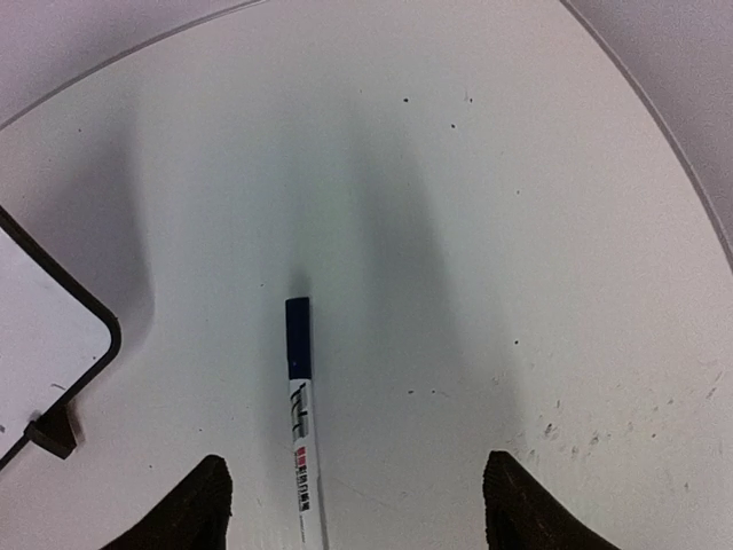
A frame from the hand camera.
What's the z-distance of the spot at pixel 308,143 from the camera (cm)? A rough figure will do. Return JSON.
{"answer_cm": 24}
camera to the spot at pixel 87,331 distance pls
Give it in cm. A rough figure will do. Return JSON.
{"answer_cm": 16}
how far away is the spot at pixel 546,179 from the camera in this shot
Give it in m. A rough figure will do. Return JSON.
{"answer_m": 0.21}
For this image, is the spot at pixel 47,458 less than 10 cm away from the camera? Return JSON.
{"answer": false}
